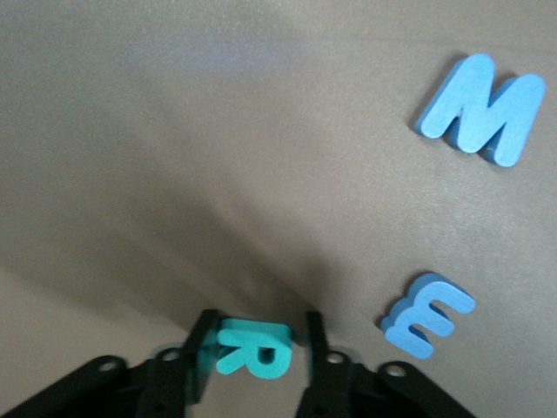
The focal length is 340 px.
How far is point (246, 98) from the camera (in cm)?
12.8
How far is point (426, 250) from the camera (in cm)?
14.1
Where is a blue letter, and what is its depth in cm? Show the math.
Location: (496, 122)
Edge pixels: (439, 89), (531, 125)
Size in the image = sqrt((531 - 439)**2 + (125 - 89)**2) = 99 px
Physical size ~ 3.5 cm
Depth = focal length * physical size / size in the image = 340 * 3.5 / 99 = 12.0 cm
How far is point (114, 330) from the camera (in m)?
0.161
